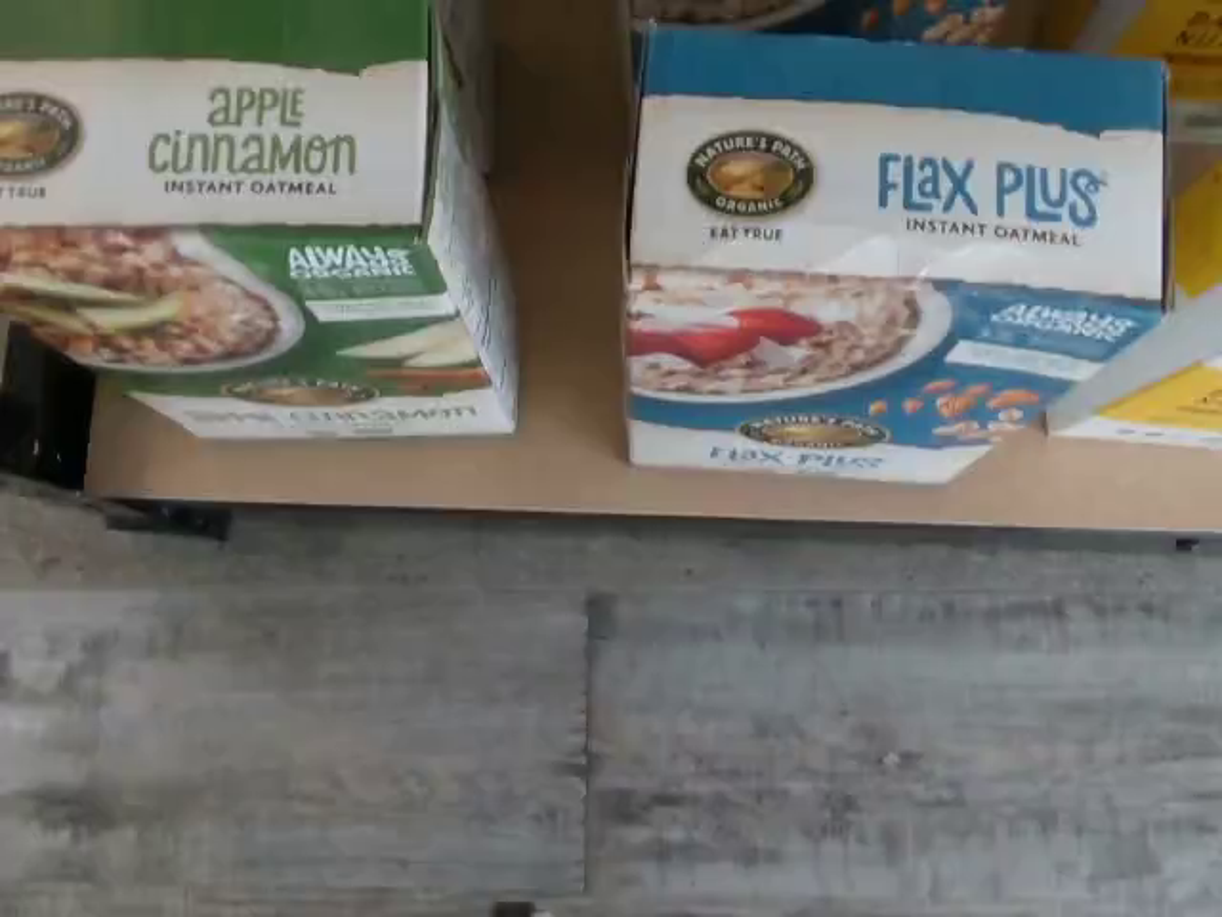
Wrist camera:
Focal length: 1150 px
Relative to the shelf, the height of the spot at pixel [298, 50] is 19.9cm.
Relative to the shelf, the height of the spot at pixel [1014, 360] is 16.1cm.
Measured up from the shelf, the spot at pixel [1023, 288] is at 20.4cm.
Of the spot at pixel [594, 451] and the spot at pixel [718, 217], the spot at pixel [718, 217] is higher.
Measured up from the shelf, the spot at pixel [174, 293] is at 17.5cm.
